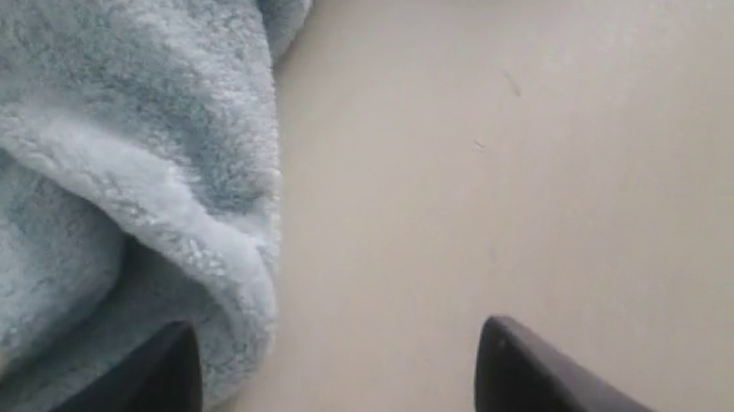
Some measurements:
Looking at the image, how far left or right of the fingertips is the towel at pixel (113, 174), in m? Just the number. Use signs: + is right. -0.054
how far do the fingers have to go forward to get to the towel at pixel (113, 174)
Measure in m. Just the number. 0.037
